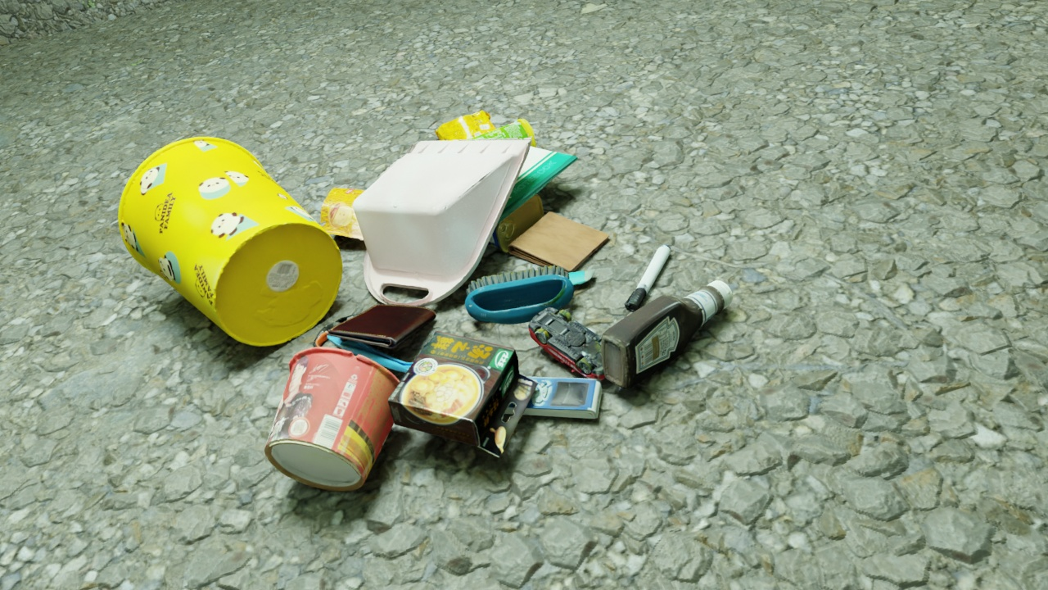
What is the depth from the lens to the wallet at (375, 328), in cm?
97.0
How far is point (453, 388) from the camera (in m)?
0.79
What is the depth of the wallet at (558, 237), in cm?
109.1
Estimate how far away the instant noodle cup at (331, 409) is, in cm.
81.2
